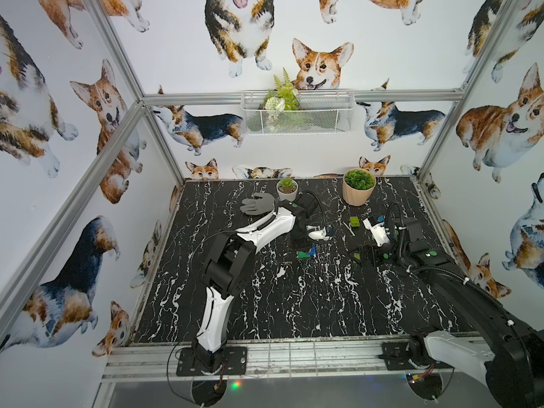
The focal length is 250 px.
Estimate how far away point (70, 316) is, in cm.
62.4
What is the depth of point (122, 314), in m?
0.826
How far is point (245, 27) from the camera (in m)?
0.786
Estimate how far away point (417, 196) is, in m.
1.180
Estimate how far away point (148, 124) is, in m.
0.995
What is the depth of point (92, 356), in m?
0.698
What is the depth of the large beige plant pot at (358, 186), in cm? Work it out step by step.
Edges: (342, 186), (375, 186)
Physical size ~ 13.6 cm
Apparent size = 375 - 342 = 33 px
Distance from the camera = focal length * physical size / apparent size = 250 * 13.6 / 33 = 103.0 cm
